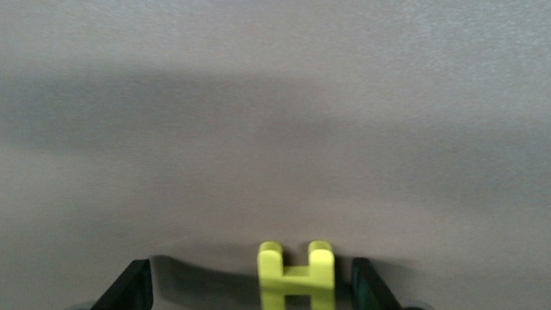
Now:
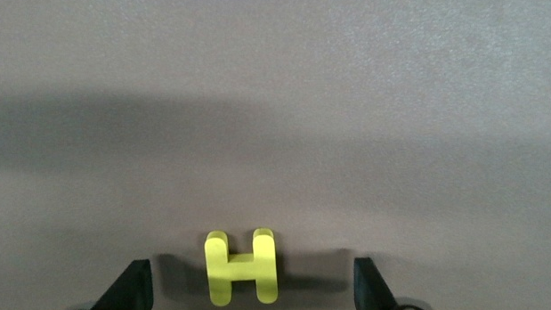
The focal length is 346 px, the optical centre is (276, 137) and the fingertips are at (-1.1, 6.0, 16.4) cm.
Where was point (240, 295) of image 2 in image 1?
out of view
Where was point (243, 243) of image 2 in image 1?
[299, 255]
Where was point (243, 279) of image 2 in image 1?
[298, 293]
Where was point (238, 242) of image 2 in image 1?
[294, 254]
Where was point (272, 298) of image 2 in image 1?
out of view
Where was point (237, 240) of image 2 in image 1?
[292, 251]
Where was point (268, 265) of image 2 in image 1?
[325, 280]
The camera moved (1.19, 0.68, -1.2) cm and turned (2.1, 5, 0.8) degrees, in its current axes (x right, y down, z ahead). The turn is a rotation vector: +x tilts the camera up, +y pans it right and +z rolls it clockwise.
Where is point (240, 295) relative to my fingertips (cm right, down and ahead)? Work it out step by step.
Match in image 1: out of view, so can't triangulate
Depth ~ 15.5 cm
Right of the camera = (x - centre x) * depth / focal length = (240 - 276) * 15.5 / 346 = -1.6 cm
Down from the camera = (y - centre y) * depth / focal length = (295 - 137) * 15.5 / 346 = 7.1 cm
Offset = (right, down, depth) - fingertips = (-1.6, 7.1, 15.5) - (-1.1, 6.0, 16.4) = (-0.5, 1.1, -0.9) cm
Would the fingertips close on that exact spot? maybe
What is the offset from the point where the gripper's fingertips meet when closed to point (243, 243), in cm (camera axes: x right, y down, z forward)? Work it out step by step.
Match in image 1: (299, 255)
Lens distortion: small
Corrected for the turn = (299, 255) rotated by (-2.1, -5, -0.8) degrees = (271, 269)
Disparity in x = 271 - 243 = 28 px
Pixels from centre = 271 - 276 = -5 px
Depth = (focal length * move right - pixels from centre * move ahead) / disparity = (346 * 1.19 - (-5) * (-1.2)) / 28 = (411.74 - 6) / 28 = 405.74 / 28 = 14.5 cm
Right of the camera = (x - centre x) * depth / focal length = (243 - 276) * 14.5 / 346 = -1.4 cm
Down from the camera = (y - centre y) * depth / focal length = (243 - 137) * 14.5 / 346 = 4.4 cm
Offset = (right, down, depth) - fingertips = (-1.4, 4.4, 14.5) - (-1.1, 6.0, 16.4) = (-0.3, -1.6, -1.9) cm
Would the fingertips close on that exact spot? maybe
